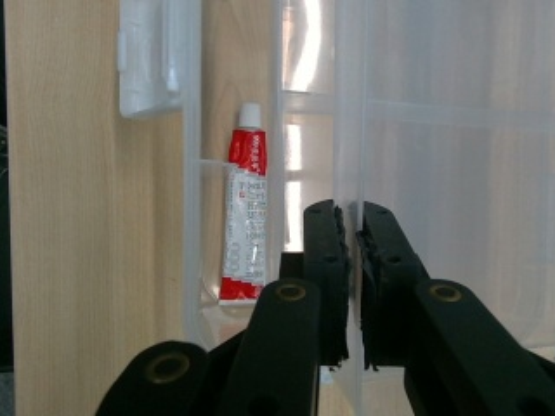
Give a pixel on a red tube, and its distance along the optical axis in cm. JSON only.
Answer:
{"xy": [243, 215], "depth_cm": 25.2}

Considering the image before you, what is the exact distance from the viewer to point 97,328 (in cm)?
25.1

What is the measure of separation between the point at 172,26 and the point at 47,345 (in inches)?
8.13

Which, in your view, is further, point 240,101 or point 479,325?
point 240,101

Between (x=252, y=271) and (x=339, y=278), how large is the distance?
18.2 centimetres

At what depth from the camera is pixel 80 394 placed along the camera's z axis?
250 mm

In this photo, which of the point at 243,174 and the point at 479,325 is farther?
the point at 243,174

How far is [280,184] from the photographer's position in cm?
27.2

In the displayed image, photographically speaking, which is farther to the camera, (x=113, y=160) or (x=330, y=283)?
(x=113, y=160)

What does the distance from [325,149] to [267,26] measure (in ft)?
0.313

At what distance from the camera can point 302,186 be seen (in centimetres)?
27.7

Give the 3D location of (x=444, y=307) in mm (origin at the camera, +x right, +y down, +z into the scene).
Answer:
(30, 18, 65)

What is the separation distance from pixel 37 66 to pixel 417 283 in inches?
10.27

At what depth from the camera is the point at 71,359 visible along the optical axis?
248mm

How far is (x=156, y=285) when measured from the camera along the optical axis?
257 mm

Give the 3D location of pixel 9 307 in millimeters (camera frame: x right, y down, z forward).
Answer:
(-198, 74, 298)

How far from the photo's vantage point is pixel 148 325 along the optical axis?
0.841 feet

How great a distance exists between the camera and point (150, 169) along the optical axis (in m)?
0.254
